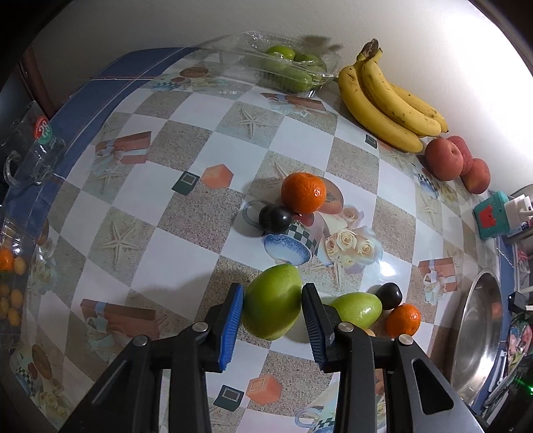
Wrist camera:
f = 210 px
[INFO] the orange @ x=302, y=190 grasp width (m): 0.039
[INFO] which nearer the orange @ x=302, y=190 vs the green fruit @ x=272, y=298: green fruit
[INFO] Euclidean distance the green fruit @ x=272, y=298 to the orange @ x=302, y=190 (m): 0.094
